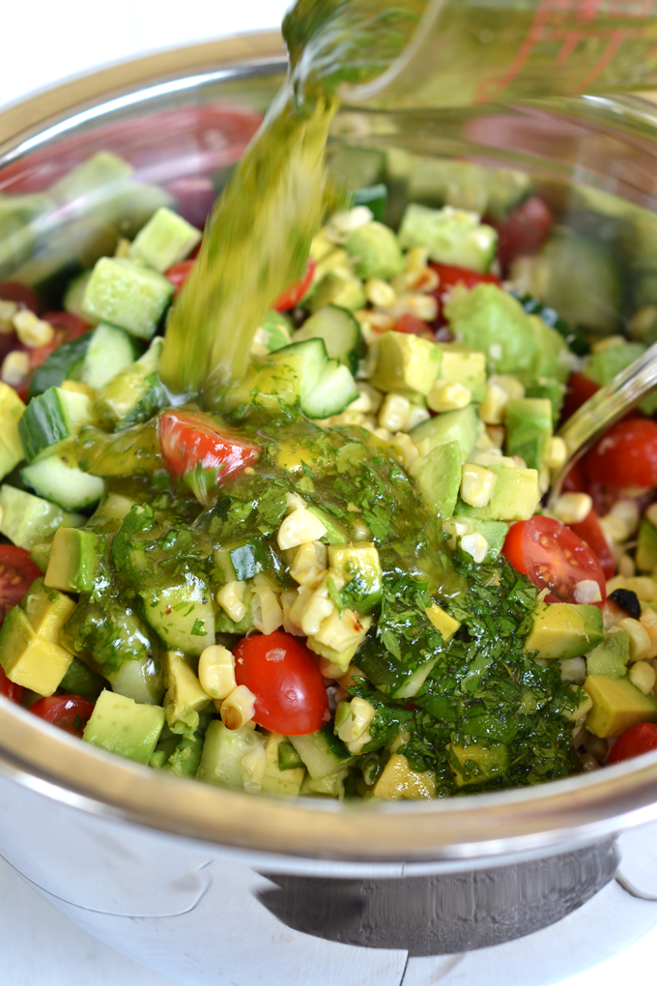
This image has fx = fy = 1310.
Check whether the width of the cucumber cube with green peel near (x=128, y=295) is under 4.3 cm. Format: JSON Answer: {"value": true}
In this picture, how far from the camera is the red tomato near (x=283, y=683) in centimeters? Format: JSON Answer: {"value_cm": 27.6}
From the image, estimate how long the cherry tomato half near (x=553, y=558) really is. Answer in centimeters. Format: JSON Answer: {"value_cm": 2.7}
